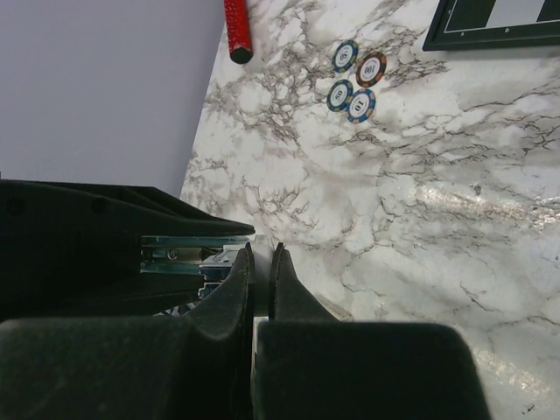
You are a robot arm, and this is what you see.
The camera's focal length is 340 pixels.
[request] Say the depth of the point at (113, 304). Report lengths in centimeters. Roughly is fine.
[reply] 17 cm
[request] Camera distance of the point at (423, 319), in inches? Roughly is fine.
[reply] 12 in
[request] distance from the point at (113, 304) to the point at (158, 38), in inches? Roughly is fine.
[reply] 27 in
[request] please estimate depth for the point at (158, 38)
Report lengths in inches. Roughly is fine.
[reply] 27 in
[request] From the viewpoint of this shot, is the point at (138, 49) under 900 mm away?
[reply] Yep
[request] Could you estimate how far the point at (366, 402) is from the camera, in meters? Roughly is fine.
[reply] 0.03 m
